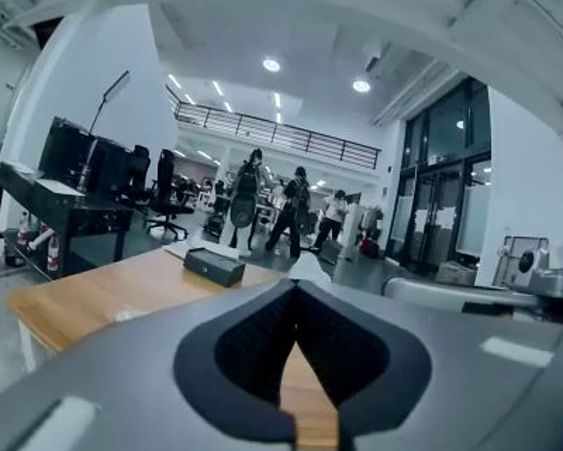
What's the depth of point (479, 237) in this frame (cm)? Around 283.6 cm
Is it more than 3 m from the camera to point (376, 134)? Yes
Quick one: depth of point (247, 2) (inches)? Around 42.5 in
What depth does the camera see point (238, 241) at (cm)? Around 290.2 cm
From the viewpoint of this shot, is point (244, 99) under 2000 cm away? Yes
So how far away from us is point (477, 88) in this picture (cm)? Around 277.1 cm
